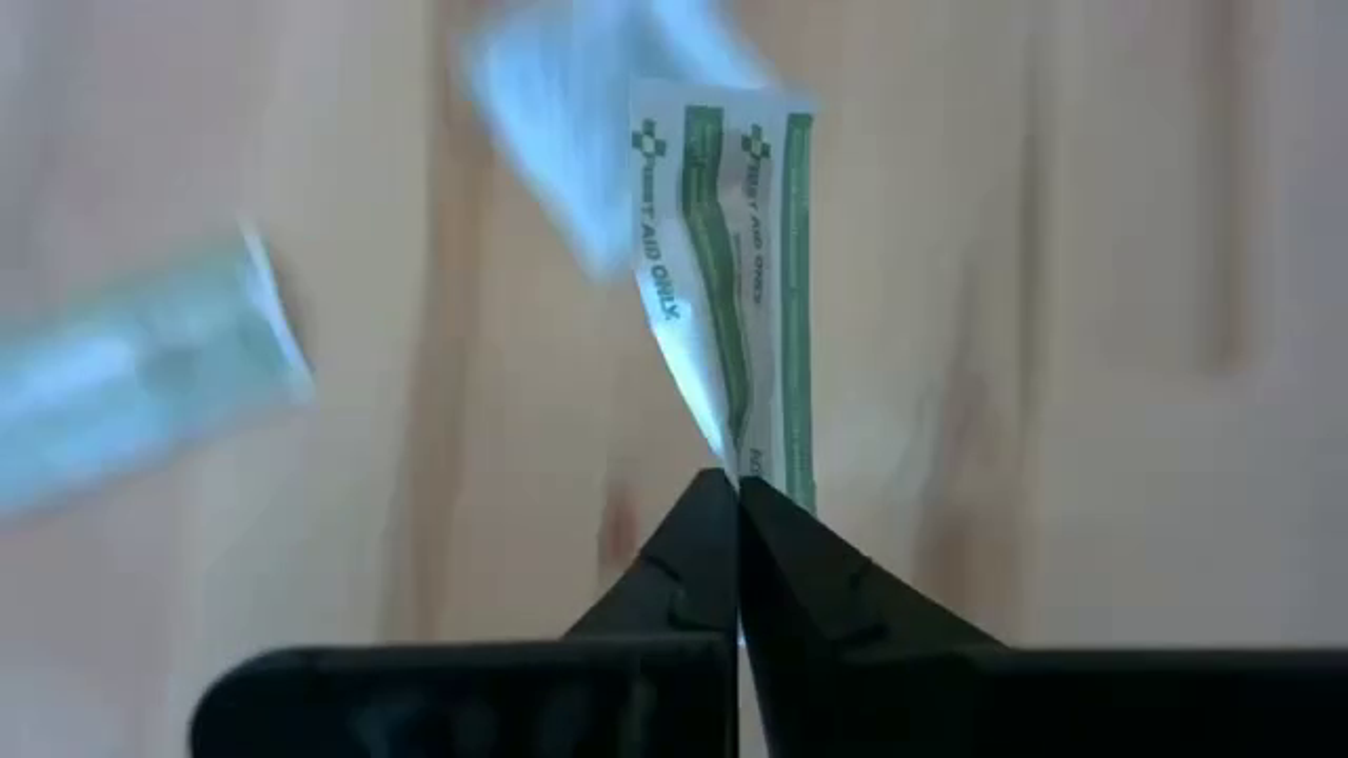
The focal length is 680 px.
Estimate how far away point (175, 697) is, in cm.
13.8
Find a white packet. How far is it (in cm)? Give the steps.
Location: (719, 137)
Opposite edges: (721, 89), (723, 463)
Apparent size = √((723 − 721)² + (463 − 89)²) = 374 px
Physical size ≈ 5.5 cm
Depth = focal length × physical size / apparent size = 680 × 5.5 / 374 = 10.0 cm
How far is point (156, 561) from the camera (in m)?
0.14
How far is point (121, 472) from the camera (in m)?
0.14
